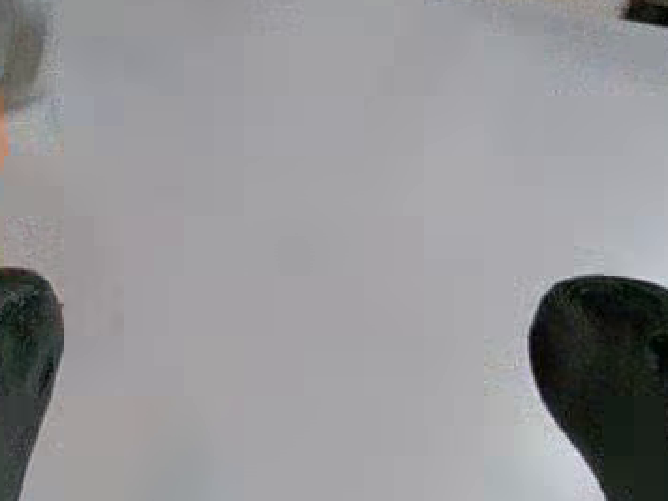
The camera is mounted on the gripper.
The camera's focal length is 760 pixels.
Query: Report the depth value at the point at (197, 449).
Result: 0.179 m.
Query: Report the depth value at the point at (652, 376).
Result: 0.084 m.
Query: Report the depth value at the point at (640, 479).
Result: 0.087 m.
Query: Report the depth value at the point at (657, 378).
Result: 0.083 m.
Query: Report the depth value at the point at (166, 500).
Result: 0.164 m.
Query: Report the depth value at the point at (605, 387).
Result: 0.092 m.
